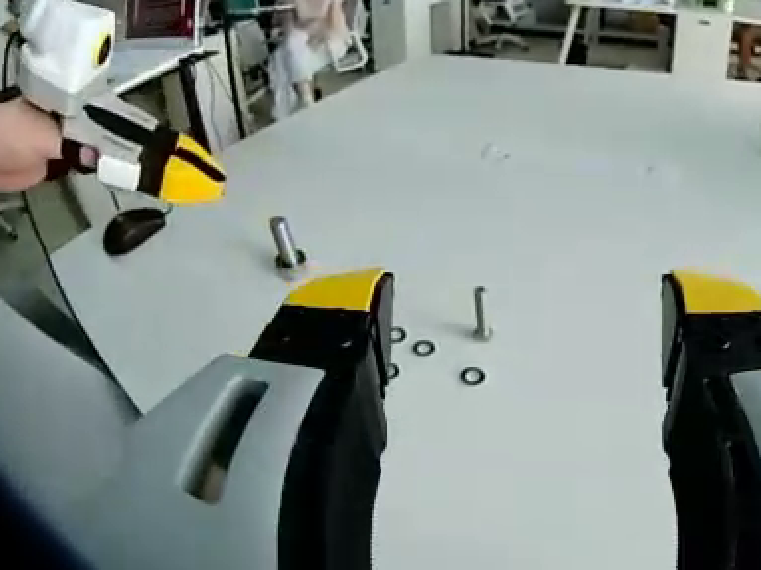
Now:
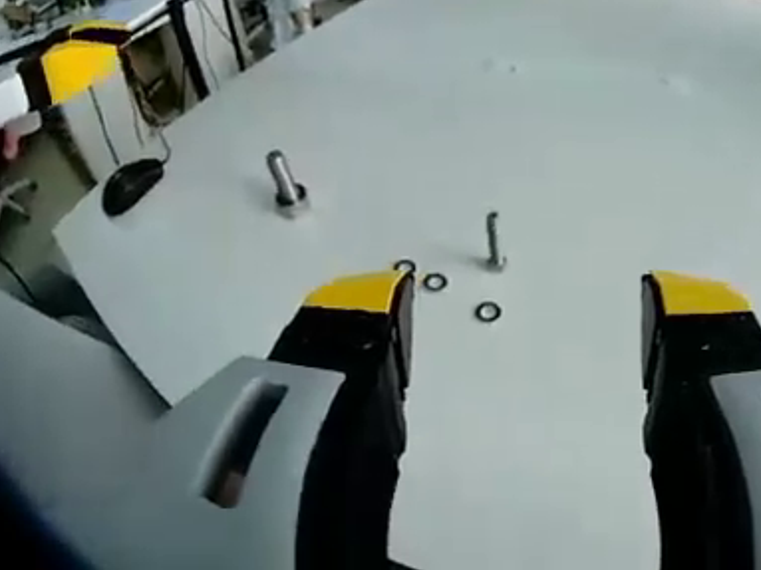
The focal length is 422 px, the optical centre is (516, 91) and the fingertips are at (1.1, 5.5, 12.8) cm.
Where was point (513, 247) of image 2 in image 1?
[499, 319]
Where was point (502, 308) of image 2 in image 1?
[486, 373]
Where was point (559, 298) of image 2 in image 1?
[541, 365]
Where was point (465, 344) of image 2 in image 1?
[450, 404]
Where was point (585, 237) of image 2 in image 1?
[568, 310]
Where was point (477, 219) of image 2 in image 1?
[466, 292]
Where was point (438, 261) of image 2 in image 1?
[426, 328]
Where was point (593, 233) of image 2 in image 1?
[576, 307]
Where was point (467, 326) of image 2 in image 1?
[453, 388]
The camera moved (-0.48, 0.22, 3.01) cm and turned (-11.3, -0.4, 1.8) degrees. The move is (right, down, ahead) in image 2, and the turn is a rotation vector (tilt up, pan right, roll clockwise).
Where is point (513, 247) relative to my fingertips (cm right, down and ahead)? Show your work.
In image 1: (499, 319)
Lens distortion: too large to triangulate
Depth by eye ≈ 33.4 cm
Right of the camera ≈ -0.3 cm
Down from the camera ≈ 13.0 cm
Offset = (right, down, depth) - fingertips = (-0.3, 13.0, 33.4) - (1.1, 5.5, 12.8) = (-1.4, 7.5, 20.6) cm
Between the fingers? no
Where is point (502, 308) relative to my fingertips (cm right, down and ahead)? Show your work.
In image 1: (486, 373)
Lens distortion: too large to triangulate
Depth by eye ≈ 28.1 cm
Right of the camera ≈ -1.1 cm
Down from the camera ≈ 16.0 cm
Offset = (right, down, depth) - fingertips = (-1.1, 16.0, 28.1) - (1.1, 5.5, 12.8) = (-2.2, 10.5, 15.3) cm
Between the fingers? no
